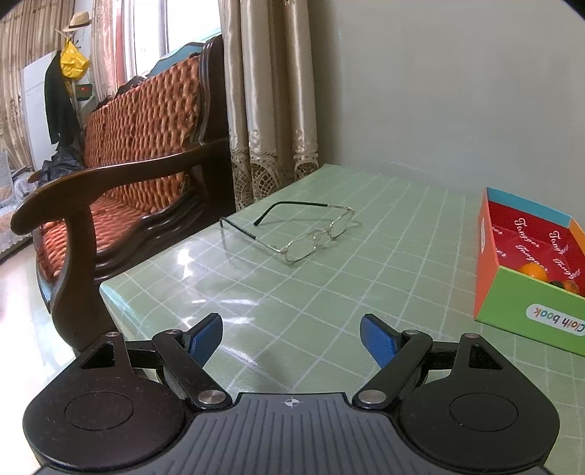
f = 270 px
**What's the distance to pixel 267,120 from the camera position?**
55.6 cm.

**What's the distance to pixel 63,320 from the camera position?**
42.9 cm.

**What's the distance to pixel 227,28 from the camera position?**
45.6 cm.

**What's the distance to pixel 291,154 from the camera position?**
63.7 cm.

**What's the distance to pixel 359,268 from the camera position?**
26.5 cm.

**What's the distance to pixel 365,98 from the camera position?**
53.2 cm.

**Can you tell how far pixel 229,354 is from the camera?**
18.3 cm.

